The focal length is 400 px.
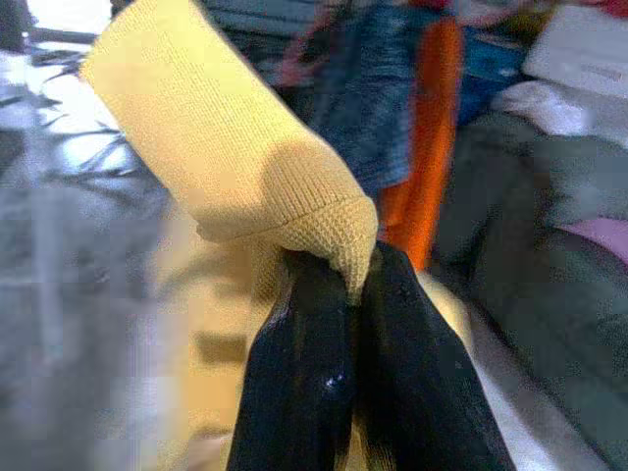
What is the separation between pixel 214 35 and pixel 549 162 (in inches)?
39.05

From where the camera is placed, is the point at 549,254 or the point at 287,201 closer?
the point at 287,201

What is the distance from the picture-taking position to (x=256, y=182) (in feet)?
0.252

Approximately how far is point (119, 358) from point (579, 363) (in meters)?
1.017

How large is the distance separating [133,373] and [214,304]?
0.897 metres

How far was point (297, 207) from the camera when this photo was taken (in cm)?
7.2

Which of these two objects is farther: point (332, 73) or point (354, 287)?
point (332, 73)

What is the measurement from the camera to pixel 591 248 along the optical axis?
0.838m

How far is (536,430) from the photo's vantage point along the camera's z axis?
0.929 m

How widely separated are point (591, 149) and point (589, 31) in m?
0.311

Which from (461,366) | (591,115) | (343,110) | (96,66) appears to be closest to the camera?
(461,366)

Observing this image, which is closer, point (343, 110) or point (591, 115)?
point (343, 110)

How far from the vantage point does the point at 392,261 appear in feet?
0.235

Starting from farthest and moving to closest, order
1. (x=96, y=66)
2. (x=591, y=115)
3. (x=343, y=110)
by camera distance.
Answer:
(x=591, y=115), (x=343, y=110), (x=96, y=66)

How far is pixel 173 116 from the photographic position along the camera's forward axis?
85 millimetres

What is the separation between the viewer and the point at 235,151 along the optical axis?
0.080 m

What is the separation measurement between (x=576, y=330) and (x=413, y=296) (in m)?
0.986

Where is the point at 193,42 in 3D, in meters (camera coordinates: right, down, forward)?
(-0.028, -0.043, 0.089)

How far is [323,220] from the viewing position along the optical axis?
71 mm

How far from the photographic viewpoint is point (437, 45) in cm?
83.1

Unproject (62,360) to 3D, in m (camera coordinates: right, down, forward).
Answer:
(-0.562, 0.277, 0.876)

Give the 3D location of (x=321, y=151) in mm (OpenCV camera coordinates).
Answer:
(1, -16, 80)
